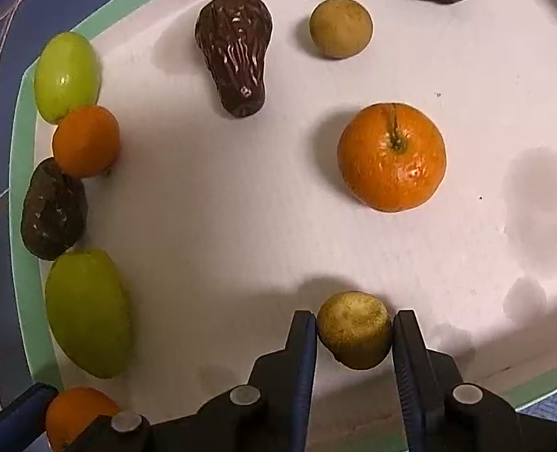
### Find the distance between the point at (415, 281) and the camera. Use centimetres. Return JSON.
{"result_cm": 12.6}

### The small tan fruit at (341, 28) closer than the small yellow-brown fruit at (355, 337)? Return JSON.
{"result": false}

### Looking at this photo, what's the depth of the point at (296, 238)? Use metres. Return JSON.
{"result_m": 0.143}

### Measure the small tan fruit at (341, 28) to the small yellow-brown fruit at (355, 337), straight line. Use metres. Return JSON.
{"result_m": 0.111}

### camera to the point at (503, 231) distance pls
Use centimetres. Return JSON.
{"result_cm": 11.9}

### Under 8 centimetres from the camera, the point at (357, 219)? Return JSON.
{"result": false}

